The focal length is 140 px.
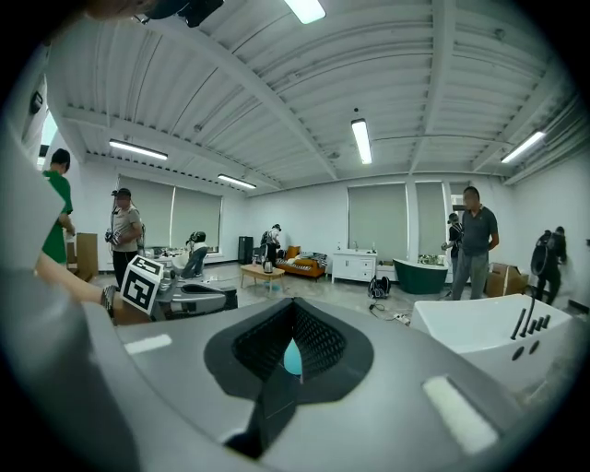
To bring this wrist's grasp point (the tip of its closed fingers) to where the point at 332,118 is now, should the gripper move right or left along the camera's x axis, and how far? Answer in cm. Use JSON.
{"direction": "right", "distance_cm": 57.3}

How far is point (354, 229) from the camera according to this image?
3704 mm

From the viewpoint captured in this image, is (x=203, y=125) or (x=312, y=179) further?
(x=312, y=179)

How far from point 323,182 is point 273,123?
2523 millimetres

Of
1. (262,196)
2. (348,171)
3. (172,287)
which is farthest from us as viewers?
(262,196)

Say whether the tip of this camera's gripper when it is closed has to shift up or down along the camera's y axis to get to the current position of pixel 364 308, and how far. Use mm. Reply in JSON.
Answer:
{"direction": "down", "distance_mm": 1215}

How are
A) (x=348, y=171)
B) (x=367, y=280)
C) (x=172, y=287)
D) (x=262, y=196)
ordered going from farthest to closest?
(x=262, y=196) → (x=348, y=171) → (x=367, y=280) → (x=172, y=287)

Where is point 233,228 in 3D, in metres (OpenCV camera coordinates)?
(-2.450, -0.144, 5.293)

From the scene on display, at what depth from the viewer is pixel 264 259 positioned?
2883 millimetres

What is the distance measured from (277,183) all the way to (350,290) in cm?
370.7

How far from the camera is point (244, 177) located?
3.989 m

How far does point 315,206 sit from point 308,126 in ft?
8.123

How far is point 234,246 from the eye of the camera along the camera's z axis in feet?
17.561

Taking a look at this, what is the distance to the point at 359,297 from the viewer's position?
241.9 centimetres

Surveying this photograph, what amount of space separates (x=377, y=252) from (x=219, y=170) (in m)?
4.917

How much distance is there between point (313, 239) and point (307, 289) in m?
1.737

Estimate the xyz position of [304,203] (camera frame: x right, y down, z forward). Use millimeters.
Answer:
(306, -912, 4384)

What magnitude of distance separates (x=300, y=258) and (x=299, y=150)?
8.702 ft

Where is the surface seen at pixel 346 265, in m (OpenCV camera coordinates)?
(1.205, 0.808, 3.127)

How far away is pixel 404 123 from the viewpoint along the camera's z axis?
1.516m

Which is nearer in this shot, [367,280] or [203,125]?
[203,125]

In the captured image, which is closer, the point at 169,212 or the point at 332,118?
the point at 332,118

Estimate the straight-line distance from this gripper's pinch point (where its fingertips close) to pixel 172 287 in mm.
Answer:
246

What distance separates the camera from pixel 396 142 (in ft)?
6.679

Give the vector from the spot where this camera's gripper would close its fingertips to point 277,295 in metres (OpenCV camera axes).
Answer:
(-0.321, 1.169, 2.414)

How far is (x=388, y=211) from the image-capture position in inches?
127.20

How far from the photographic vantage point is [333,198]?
395.5 cm
